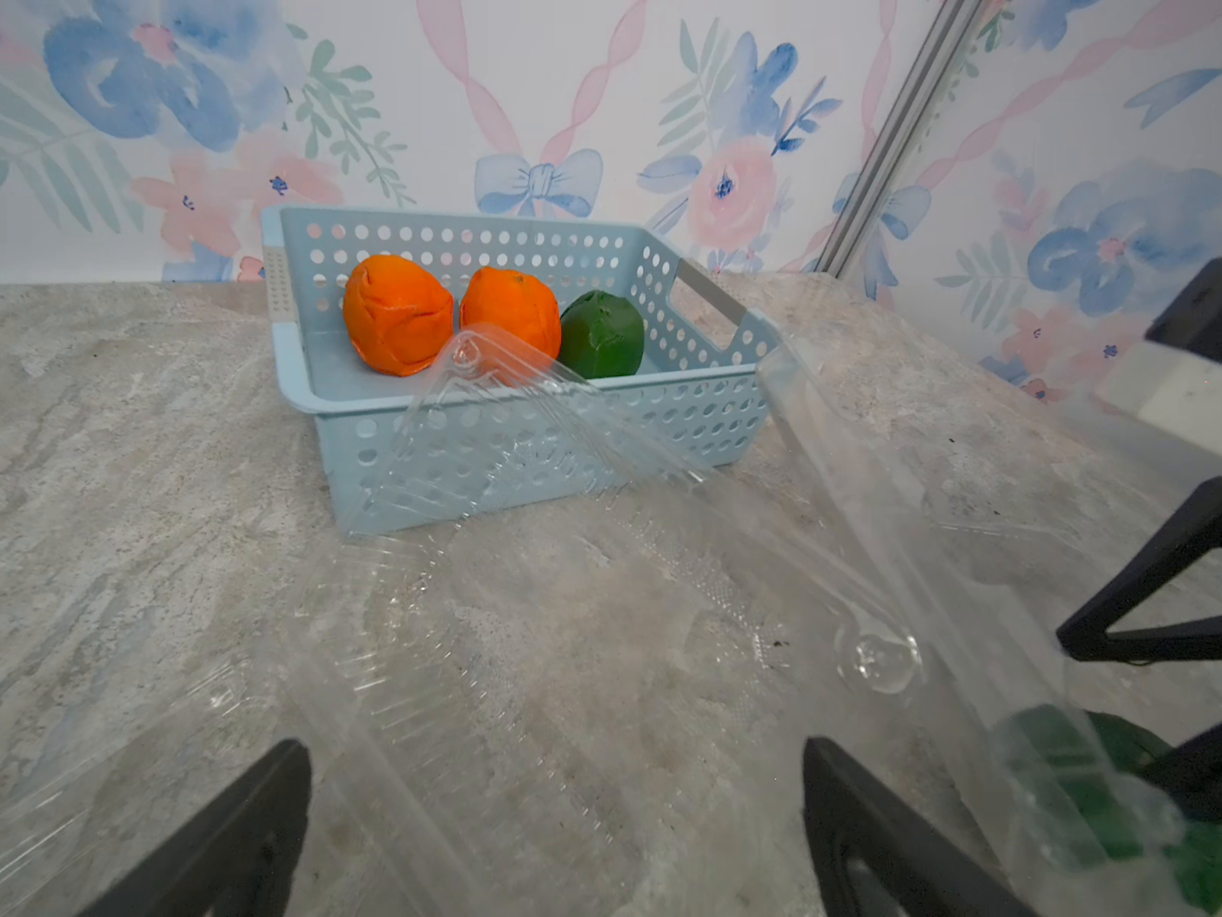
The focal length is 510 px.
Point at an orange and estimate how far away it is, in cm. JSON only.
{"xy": [398, 303], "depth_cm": 32.4}
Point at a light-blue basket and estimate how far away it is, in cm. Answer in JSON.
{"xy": [317, 240], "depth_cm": 34.4}
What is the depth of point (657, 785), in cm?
20.6
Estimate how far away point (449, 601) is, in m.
0.246
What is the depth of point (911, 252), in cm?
73.4
